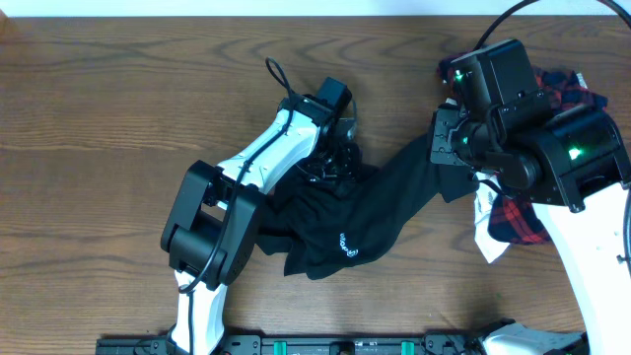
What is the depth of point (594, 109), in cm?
36.9
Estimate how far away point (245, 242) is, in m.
0.507
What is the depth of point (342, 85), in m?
0.727
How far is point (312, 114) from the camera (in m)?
0.642
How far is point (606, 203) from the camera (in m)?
0.361
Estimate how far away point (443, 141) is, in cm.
53.3
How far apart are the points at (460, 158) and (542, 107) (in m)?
0.129
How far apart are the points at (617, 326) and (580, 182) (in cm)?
12.6
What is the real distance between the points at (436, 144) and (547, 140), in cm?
18.1
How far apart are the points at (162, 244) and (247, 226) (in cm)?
11.3
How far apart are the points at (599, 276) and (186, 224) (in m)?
0.403
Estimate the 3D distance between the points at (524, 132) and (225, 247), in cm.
32.1
